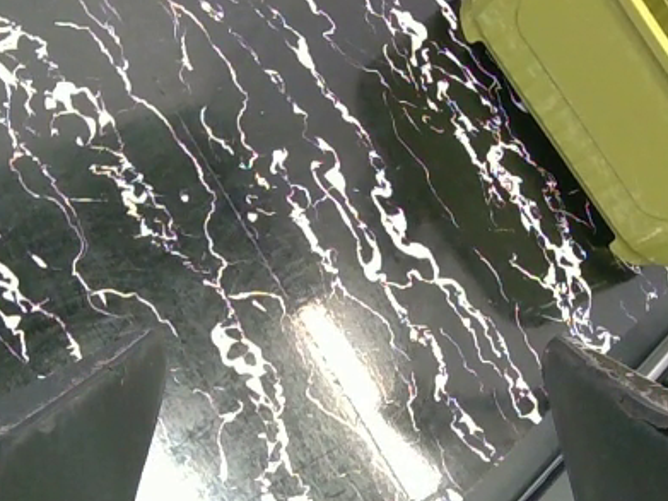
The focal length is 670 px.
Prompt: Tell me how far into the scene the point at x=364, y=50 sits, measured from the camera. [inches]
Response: I'd say 23 in.

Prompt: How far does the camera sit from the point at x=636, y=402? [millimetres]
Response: Roughly 101 mm.

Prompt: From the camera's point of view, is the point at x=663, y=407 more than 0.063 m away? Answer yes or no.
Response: Yes

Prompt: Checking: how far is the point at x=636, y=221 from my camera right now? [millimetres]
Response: 592 mm.

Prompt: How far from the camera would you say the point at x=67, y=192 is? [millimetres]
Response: I'd estimate 427 mm.

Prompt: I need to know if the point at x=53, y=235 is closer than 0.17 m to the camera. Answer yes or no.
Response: No

